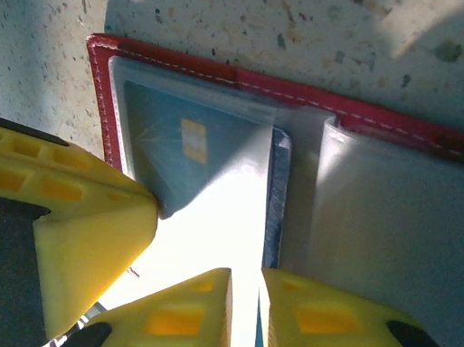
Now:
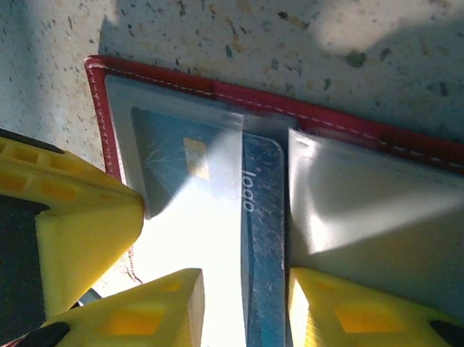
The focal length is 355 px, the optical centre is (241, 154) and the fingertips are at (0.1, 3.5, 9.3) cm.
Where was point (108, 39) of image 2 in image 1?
[130, 25]
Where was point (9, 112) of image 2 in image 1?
[5, 104]
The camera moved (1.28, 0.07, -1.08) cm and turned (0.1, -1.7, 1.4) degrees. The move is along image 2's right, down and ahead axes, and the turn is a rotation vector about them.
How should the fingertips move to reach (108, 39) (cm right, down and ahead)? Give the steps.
In image 1: (130, 25)
Lens distortion: small
Without the rotation = (130, 25) rotated by (-0.1, 1.7, -1.4) degrees = (138, 29)
Parallax in x = 138 - 108 = 30 px
Pixels from centre = 138 - 241 = -103 px
Depth = (focal length * move right - pixels from centre * move ahead) / parallax = (355 * 1.28 - (-103) * (-1.08)) / 30 = (454.4 - 111.24) / 30 = 343.16 / 30 = 11.4 cm
Right of the camera = (x - centre x) * depth / focal length = (108 - 241) * 11.4 / 355 = -4.3 cm
Down from the camera = (y - centre y) * depth / focal length = (39 - 154) * 11.4 / 355 = -3.7 cm
From the fingertips = (right, down, depth) - fingertips = (-4.3, -3.7, 11.4) - (0.1, 3.5, 9.3) = (-4.4, -7.2, 2.1) cm
Between the fingers? no
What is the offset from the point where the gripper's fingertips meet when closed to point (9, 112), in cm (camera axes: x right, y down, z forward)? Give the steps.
In image 1: (5, 104)
Lens distortion: small
Without the rotation = (5, 104) rotated by (-0.1, 1.7, -1.4) degrees = (19, 111)
Parallax in x = 19 - 9 = 10 px
Pixels from centre = 19 - 241 = -222 px
Depth = (focal length * move right - pixels from centre * move ahead) / parallax = (355 * 1.28 - (-222) * (-1.08)) / 10 = (454.4 - 239.76) / 10 = 214.64 / 10 = 21.5 cm
Right of the camera = (x - centre x) * depth / focal length = (9 - 241) * 21.5 / 355 = -14.1 cm
Down from the camera = (y - centre y) * depth / focal length = (112 - 154) * 21.5 / 355 = -2.5 cm
From the fingertips = (right, down, depth) - fingertips = (-14.1, -2.5, 21.5) - (0.1, 3.5, 9.3) = (-14.2, -6.0, 12.2) cm
Between the fingers? no
